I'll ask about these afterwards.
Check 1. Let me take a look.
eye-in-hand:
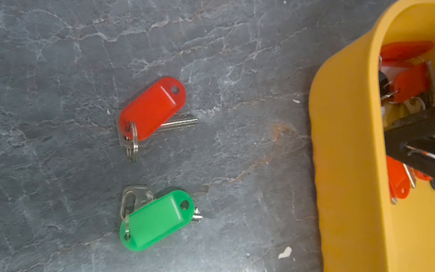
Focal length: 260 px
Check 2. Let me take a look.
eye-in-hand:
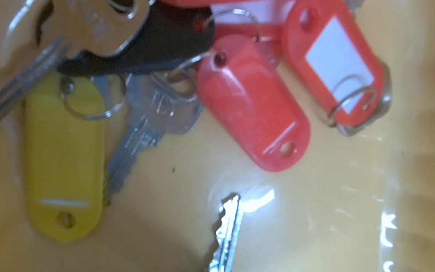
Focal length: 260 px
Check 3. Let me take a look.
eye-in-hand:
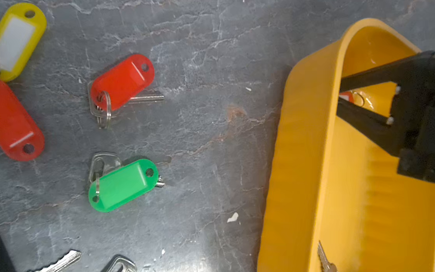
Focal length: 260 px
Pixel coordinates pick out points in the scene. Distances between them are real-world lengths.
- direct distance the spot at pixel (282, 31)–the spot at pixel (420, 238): 223mm
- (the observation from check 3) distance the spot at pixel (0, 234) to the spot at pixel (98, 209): 55mm
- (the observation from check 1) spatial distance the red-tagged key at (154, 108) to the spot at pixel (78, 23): 67mm
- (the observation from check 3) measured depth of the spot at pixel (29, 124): 140mm
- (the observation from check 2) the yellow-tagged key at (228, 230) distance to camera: 97mm
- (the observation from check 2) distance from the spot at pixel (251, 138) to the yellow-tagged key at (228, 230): 35mm
